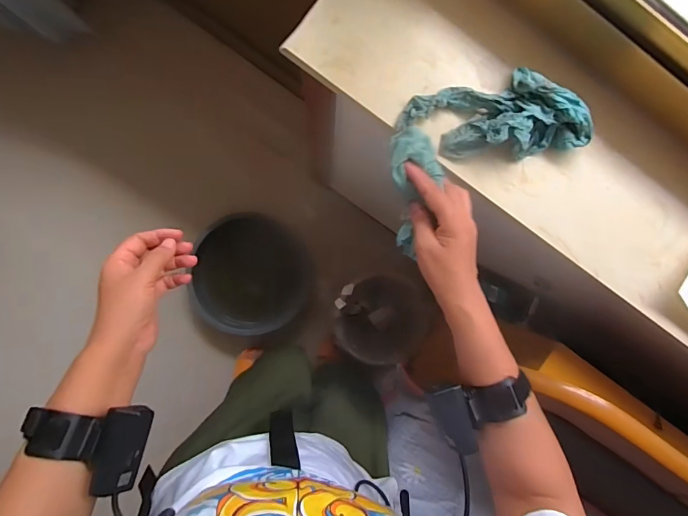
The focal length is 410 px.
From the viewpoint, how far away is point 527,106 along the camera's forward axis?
481 millimetres

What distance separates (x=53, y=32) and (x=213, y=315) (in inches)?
34.00

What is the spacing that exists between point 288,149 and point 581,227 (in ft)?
3.575

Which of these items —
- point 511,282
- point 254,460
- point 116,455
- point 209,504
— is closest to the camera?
point 209,504

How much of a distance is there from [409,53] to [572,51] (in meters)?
0.259

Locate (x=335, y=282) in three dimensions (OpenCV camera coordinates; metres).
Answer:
(-0.028, 0.089, 1.478)

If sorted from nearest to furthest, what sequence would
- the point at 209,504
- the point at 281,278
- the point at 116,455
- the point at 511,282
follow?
the point at 209,504 → the point at 116,455 → the point at 511,282 → the point at 281,278

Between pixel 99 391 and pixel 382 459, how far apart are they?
588 millimetres

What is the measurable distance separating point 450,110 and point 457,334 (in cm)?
28.6

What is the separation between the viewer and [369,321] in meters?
1.416

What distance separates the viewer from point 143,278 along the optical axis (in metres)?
0.409

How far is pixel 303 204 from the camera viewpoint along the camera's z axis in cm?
145.8

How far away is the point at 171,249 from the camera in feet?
1.439

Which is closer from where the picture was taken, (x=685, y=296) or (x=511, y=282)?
(x=685, y=296)

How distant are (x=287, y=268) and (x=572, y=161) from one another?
3.342ft

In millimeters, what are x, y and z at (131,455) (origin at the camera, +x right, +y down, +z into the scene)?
(-181, 169, 360)

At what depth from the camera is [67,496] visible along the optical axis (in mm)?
368

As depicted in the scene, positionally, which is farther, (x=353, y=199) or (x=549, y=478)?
(x=353, y=199)

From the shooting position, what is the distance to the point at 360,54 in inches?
19.94

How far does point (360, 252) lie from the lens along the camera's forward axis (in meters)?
1.440

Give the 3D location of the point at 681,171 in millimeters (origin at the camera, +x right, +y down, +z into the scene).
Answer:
(491, -126, 564)

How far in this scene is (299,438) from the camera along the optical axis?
566mm

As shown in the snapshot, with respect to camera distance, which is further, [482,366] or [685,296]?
[685,296]
